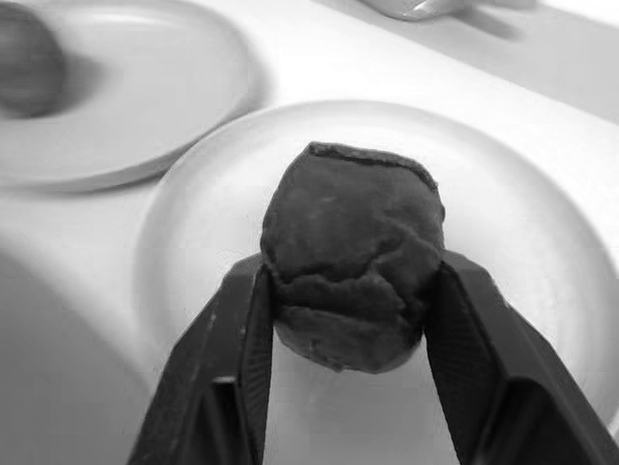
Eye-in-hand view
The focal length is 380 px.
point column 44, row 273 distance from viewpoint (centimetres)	16.1
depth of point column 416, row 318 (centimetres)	7.8
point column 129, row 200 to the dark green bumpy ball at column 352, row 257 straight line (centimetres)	15.2
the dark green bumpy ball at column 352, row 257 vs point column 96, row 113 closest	dark green bumpy ball at column 352, row 257
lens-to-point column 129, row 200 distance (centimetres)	19.0
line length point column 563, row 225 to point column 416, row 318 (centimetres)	14.9
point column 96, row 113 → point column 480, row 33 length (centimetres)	33.8
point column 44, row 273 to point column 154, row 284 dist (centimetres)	4.8
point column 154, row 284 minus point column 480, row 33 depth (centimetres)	-19.6
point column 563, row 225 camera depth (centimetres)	18.4
